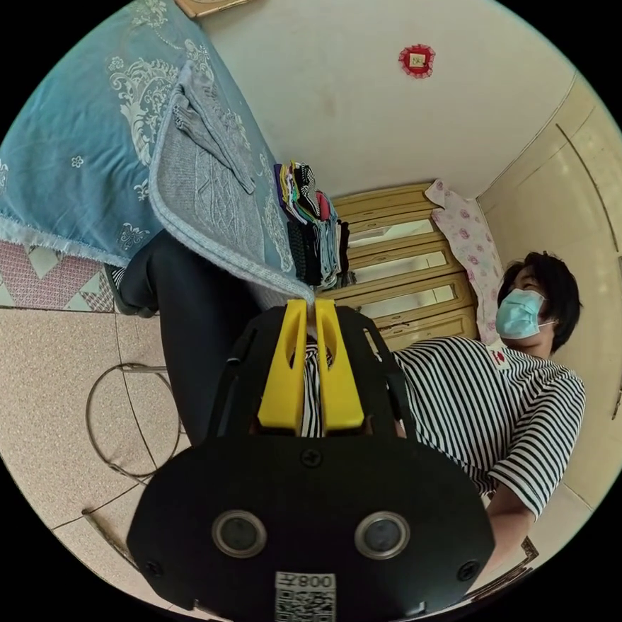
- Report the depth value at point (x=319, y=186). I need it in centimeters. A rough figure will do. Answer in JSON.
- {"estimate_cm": 180}
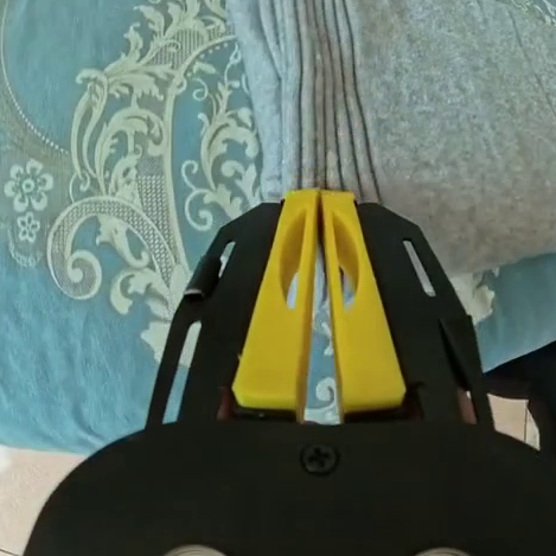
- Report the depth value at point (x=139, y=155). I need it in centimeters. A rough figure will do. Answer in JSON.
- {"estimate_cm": 22}
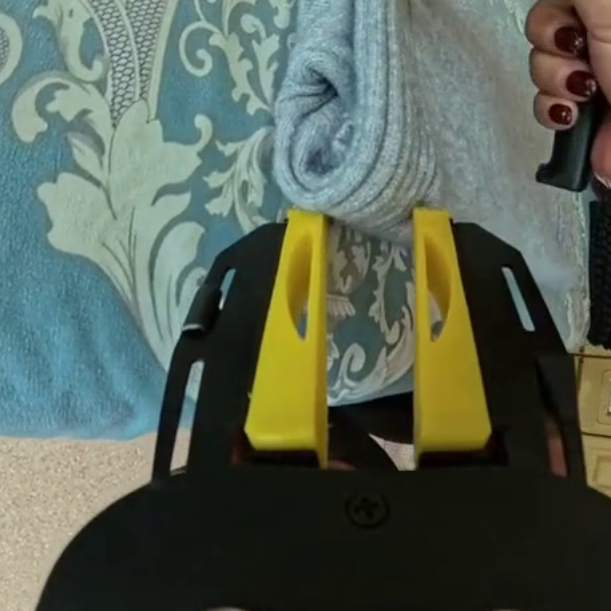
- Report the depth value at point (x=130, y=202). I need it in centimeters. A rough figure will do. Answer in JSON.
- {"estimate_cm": 14}
